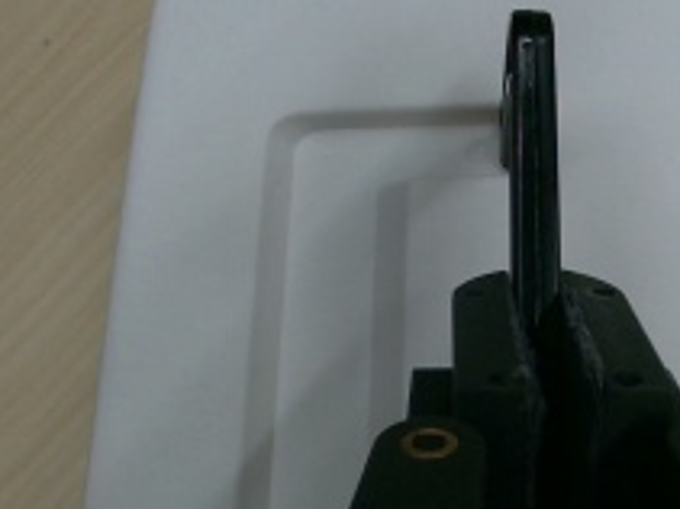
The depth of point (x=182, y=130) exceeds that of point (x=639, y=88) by 2.8 cm.
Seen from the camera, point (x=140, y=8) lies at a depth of 26.8 cm.
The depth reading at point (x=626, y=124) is 13.5 cm.
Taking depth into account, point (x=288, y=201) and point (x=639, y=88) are 7.8 cm apart.
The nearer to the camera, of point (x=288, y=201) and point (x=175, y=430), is point (x=175, y=430).
